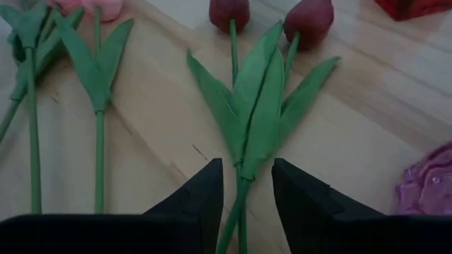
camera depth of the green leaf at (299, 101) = 15 cm
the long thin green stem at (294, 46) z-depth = 17 cm
